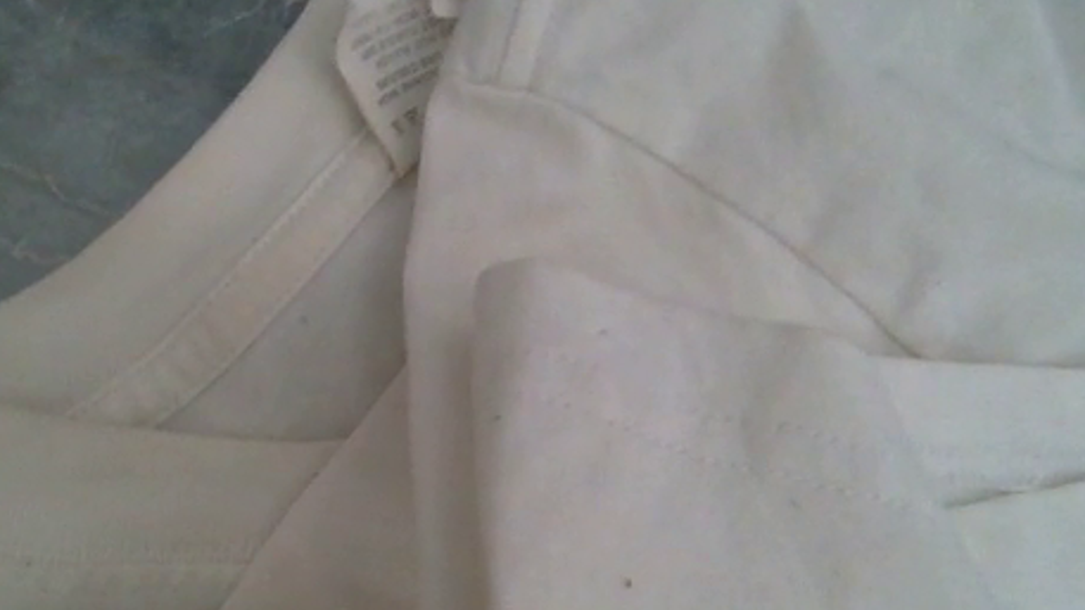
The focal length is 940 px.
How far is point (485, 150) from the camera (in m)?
0.158
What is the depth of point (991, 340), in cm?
17.6
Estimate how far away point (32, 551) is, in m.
0.138
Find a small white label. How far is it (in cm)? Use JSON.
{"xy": [402, 15], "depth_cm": 15.6}
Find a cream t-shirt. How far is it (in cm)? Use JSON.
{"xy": [770, 447], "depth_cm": 15.8}
